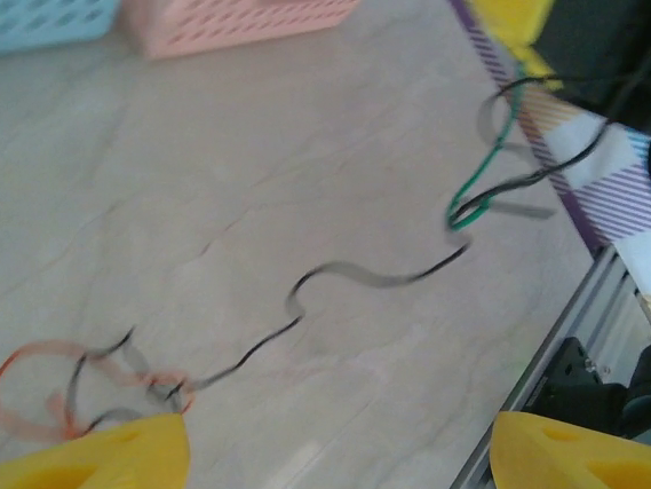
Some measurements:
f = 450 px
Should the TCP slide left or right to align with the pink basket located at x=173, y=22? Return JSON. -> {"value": "left"}
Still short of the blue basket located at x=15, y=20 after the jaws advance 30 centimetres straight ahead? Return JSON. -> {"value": false}
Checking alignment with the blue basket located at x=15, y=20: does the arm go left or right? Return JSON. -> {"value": "left"}
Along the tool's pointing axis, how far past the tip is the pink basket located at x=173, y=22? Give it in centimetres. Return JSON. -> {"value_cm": 22.3}
